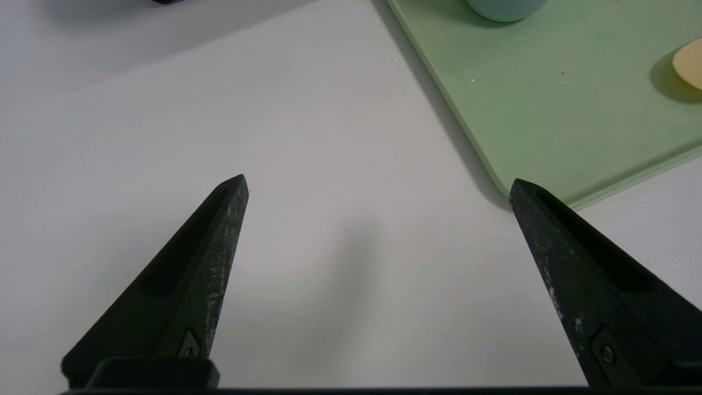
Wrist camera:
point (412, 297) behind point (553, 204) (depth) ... 104 millimeters
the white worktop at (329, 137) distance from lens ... 240 millimeters
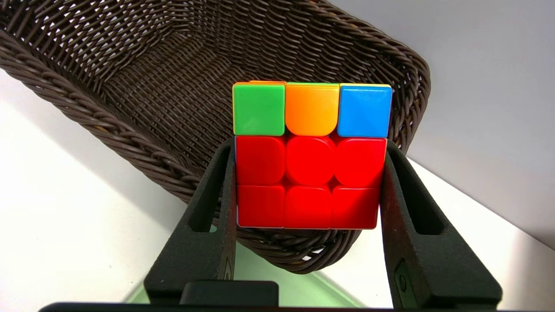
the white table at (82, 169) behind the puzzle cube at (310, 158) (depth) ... 132 millimeters
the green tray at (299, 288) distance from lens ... 224 millimeters
